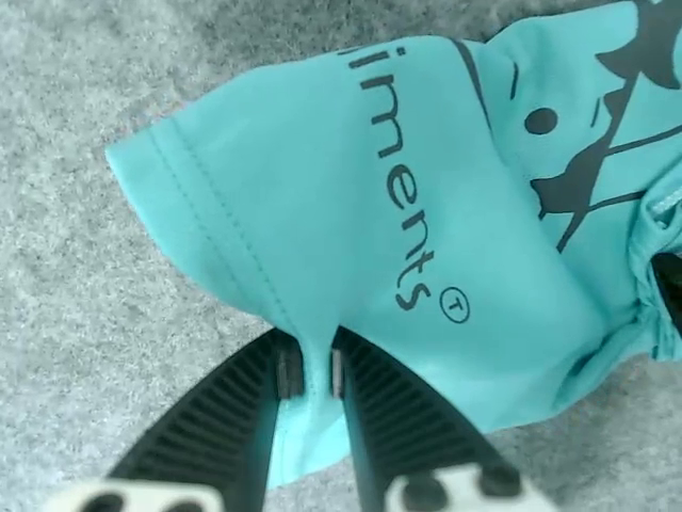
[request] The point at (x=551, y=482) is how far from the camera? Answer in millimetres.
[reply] 256 mm
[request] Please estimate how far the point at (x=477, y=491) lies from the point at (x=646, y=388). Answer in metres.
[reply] 0.201 m
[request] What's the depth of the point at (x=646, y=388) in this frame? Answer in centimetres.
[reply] 23.0 cm
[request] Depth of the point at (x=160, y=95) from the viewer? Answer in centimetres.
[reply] 17.5 cm
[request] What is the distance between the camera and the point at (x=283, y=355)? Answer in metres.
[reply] 0.117 m
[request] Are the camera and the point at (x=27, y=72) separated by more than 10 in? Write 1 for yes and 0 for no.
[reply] 0
